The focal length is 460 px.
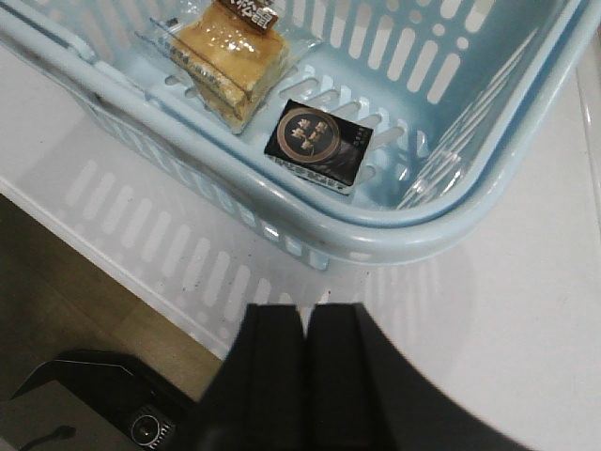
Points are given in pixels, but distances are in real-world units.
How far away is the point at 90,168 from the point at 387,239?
0.29m

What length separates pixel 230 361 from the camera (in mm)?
90

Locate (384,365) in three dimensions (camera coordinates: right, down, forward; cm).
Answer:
(1.6, 2.7, 8.3)

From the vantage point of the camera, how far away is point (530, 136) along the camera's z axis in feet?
0.62

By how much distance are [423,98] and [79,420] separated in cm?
78.3

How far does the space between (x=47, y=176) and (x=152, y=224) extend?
96 millimetres

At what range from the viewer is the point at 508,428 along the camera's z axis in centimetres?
32.3

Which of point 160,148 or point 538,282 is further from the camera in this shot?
point 538,282

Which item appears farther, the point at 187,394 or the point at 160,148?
the point at 187,394

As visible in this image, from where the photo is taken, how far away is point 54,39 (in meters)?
0.21

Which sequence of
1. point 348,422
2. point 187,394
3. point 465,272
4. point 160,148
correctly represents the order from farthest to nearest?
point 187,394 → point 465,272 → point 160,148 → point 348,422

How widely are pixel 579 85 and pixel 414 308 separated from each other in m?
0.27

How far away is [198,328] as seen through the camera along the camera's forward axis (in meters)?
0.34

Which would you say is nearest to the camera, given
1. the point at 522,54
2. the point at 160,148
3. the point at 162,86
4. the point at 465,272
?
the point at 160,148

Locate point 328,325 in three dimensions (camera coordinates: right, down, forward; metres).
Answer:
(0.007, 0.024, 0.102)

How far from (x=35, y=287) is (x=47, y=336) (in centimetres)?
12.2

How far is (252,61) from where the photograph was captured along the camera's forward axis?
35.9cm

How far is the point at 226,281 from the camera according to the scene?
352 mm

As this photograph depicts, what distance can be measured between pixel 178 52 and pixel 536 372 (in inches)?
13.94

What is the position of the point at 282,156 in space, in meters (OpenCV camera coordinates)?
(-0.012, -0.045, 0.354)

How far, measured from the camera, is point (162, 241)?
36.1cm

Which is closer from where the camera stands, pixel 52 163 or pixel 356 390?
pixel 356 390

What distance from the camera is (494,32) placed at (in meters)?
0.30
